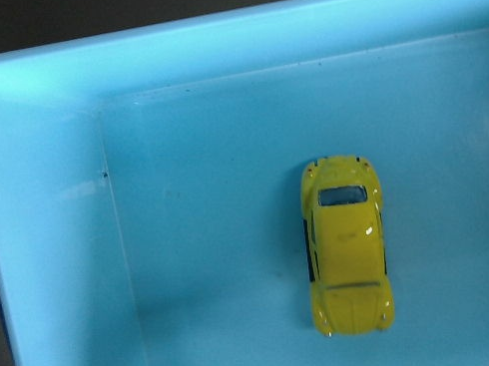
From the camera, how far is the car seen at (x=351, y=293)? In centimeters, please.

25.1 cm

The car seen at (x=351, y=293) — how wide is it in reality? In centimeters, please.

4.3 cm

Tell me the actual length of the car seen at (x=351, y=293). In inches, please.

4.0 in

